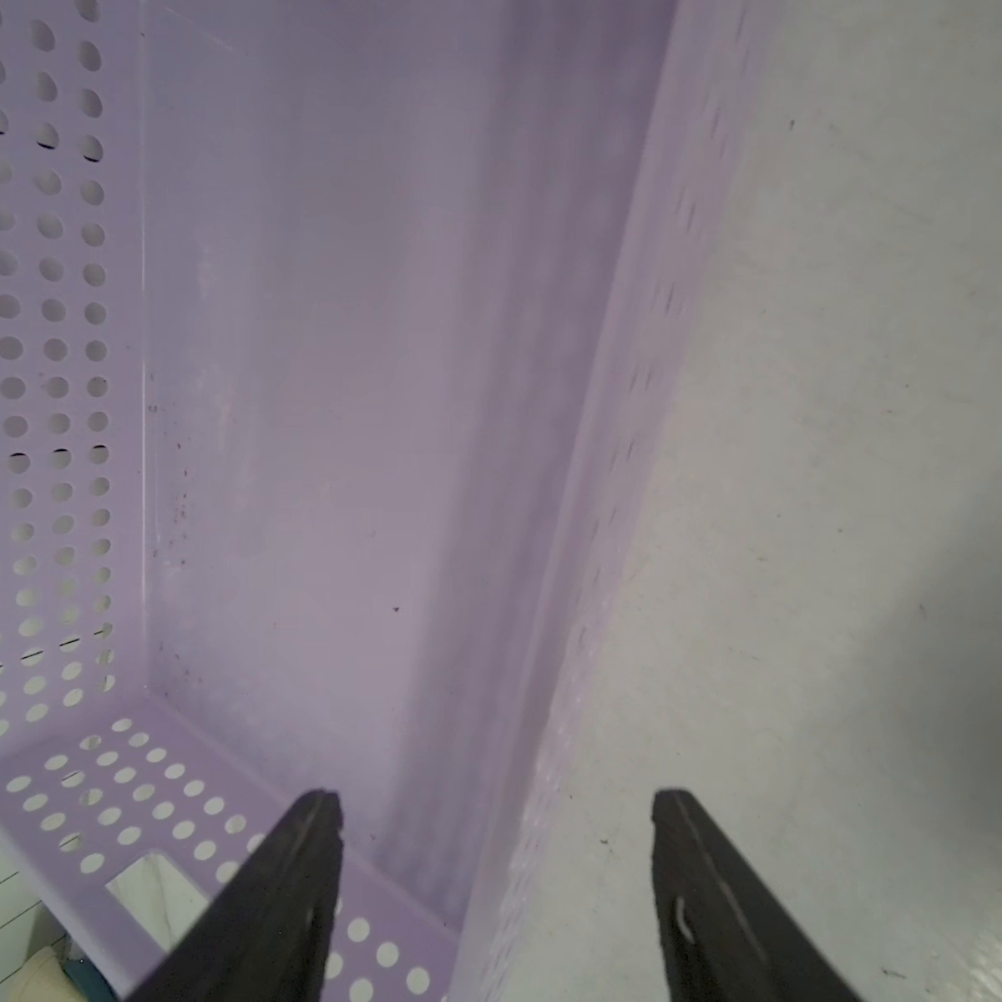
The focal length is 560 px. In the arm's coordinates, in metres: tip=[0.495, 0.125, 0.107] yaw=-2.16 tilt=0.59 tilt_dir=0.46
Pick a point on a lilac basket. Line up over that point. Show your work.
Lilac basket: pixel (296, 255)
Where the gripper would land: (644, 635)
Error right in the image: about -0.120 m
Error up in the image: about 0.110 m
Image right, in the arm's axes = (cos(yaw), sin(yaw)) = (cos(-2.16), sin(-2.16)) = (-0.556, -0.831)
Image up, in the arm's axes = (-sin(yaw), cos(yaw)) = (0.831, -0.556)
Move = error right * image right + error up * image up = -0.120 * (-0.556, -0.831) + 0.110 * (0.831, -0.556) = (0.158, 0.039) m
Goal = tip + move = (0.495, 0.125) + (0.158, 0.039) = (0.653, 0.164) m
Distance to move = sqrt(0.158^2 + 0.039^2) = 0.163 m
Lined up before moving (within 0.02 m)? 0.163 >= 0.02, so no
